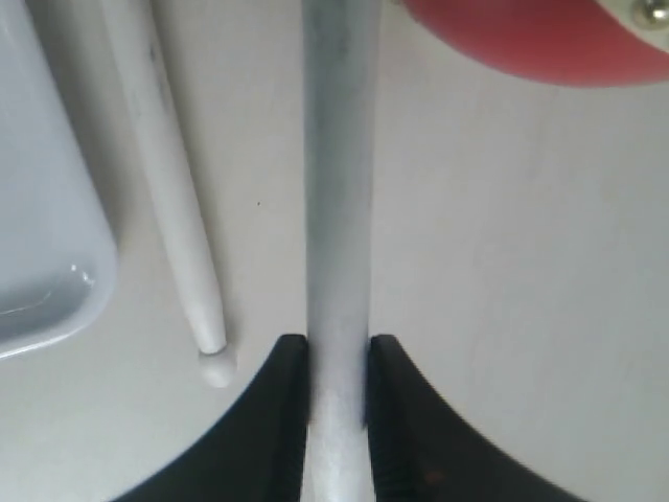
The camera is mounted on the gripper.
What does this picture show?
A gripper with two black fingers is around a pale stick above a light surface, with another pale stick and a grey tray-like object on the left and part of a rounded red object at the top right.
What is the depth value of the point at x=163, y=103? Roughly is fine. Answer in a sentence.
I'd say 167 mm.
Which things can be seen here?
Two pale sticks, a grey tray-like object, part of a rounded red object, two black gripper fingers and a pale surface.
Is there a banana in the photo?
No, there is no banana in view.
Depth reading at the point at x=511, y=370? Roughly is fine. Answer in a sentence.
That's 253 mm.
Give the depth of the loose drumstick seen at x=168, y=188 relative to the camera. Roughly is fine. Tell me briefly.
About 177 mm.
